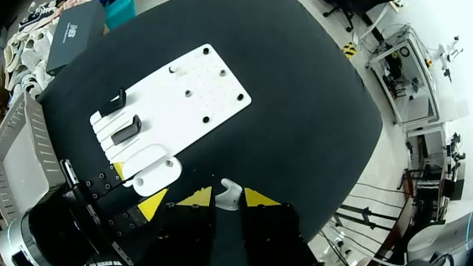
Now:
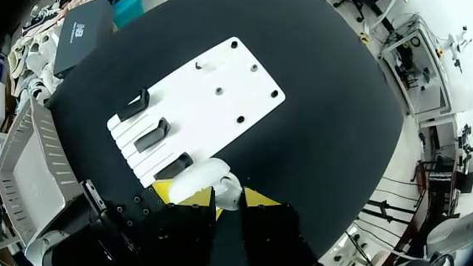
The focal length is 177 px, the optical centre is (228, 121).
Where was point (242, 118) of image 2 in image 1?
[207, 119]
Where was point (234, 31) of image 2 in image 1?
[208, 38]
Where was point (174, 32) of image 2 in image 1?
[154, 38]
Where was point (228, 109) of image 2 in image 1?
[195, 110]
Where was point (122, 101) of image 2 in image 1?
[104, 99]
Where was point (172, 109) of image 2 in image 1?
[146, 108]
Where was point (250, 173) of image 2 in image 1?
[214, 171]
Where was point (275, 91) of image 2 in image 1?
[241, 95]
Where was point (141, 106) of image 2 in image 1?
[119, 104]
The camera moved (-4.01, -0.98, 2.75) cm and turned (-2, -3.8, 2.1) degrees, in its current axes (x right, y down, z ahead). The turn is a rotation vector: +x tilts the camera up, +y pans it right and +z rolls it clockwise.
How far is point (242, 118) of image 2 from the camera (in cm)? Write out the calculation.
In image 1: (207, 119)
Lens distortion: small
Without the rotation = (207, 119) rotated by (2, 3.8, -2.1) degrees = (219, 113)
Parallax in x = 219 - 242 = -23 px
Pixels from centre = 219 - 228 = -9 px
Depth = (focal length * move right - pixels from centre * move ahead) / parallax = (177 * (-4.01) - (-9) * 2.75) / (-23) = (-709.77 - (-24.75)) / (-23) = -685.02 / (-23) = 29.8 cm
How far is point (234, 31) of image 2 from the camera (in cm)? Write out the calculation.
In image 1: (208, 38)
Lens distortion: too large to triangulate
Depth: about 33.5 cm
